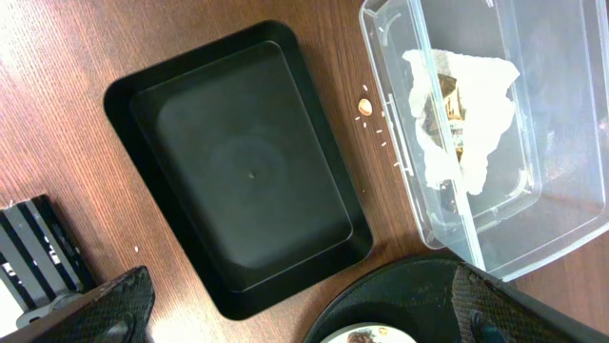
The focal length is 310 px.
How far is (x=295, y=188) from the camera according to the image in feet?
1.186

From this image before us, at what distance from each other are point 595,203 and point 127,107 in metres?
0.524

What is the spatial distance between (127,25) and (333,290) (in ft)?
1.229

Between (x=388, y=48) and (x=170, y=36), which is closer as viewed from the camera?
(x=170, y=36)

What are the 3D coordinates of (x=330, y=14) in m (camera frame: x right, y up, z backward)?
(0.027, 0.173, -0.336)

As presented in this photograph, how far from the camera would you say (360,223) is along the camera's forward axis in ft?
1.225

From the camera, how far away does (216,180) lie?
0.341 meters

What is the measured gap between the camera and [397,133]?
37.4 cm

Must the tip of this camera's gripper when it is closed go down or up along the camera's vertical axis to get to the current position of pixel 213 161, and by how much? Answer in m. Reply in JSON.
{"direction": "up", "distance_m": 0.046}

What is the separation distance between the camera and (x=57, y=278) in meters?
0.313

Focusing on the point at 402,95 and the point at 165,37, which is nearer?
the point at 165,37

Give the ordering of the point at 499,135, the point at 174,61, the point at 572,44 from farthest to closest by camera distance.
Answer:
the point at 499,135 > the point at 572,44 > the point at 174,61

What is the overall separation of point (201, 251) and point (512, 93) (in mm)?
430

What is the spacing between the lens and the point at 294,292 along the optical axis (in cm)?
35.8

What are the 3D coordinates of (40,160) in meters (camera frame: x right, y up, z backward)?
(-0.264, 0.012, -0.304)

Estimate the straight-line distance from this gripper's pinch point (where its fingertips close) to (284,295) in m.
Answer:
0.286

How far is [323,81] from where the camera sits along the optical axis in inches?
13.67

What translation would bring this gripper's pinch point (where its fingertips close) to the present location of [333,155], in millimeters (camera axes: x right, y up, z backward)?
(32, 53, -261)

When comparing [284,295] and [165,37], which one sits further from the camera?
[284,295]

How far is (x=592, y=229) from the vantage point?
34.0cm

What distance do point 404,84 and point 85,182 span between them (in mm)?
355

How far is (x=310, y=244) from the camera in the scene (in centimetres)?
37.8

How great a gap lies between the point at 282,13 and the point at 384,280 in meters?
0.344

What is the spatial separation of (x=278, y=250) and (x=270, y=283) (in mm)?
42

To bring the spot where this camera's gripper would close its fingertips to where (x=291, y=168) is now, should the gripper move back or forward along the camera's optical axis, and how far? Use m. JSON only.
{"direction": "forward", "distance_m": 0.261}

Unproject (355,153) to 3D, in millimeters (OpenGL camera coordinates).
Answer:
(59, 23, -371)

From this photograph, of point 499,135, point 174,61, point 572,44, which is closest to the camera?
point 174,61
